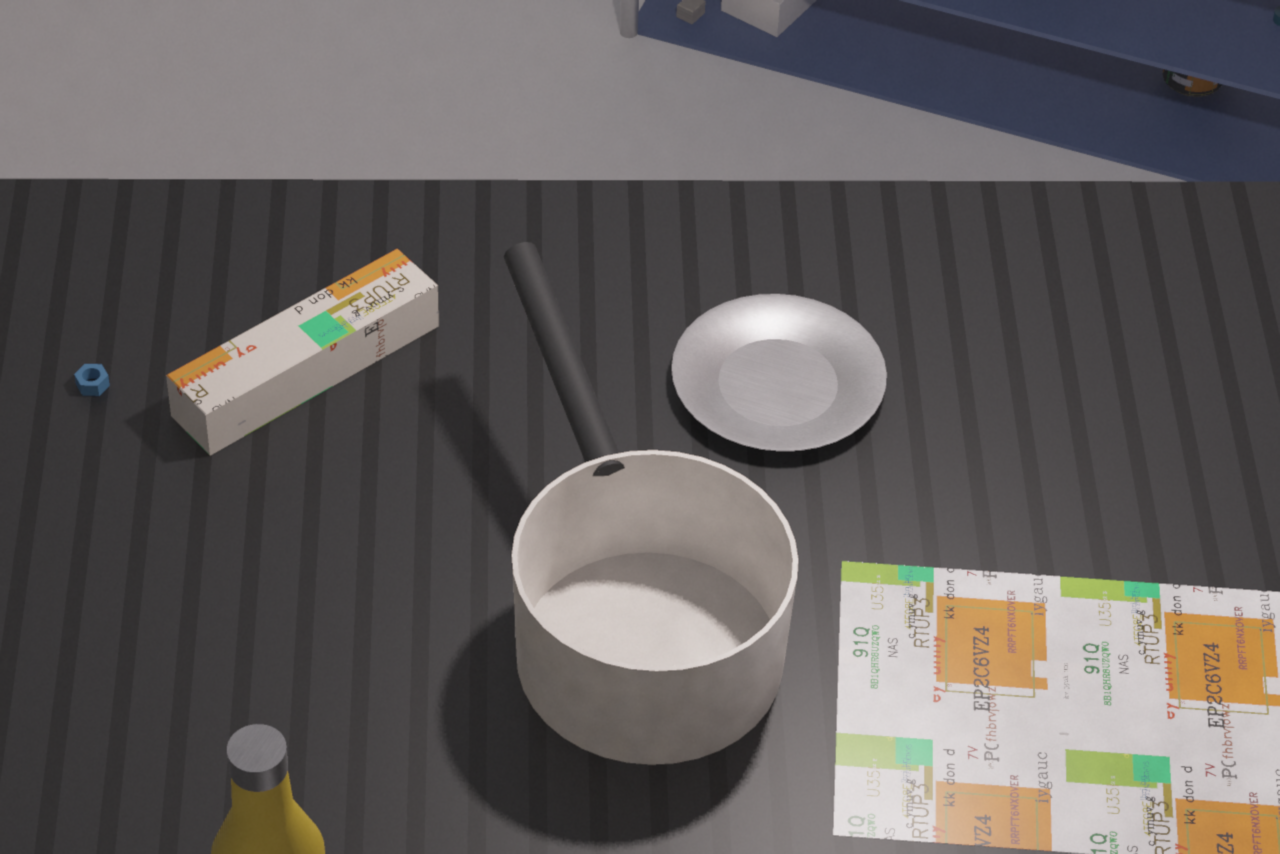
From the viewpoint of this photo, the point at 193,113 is three hundred twenty-six centimetres away.
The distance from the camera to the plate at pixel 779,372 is two hundred six centimetres.
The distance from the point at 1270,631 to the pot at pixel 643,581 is thirty-nine centimetres.
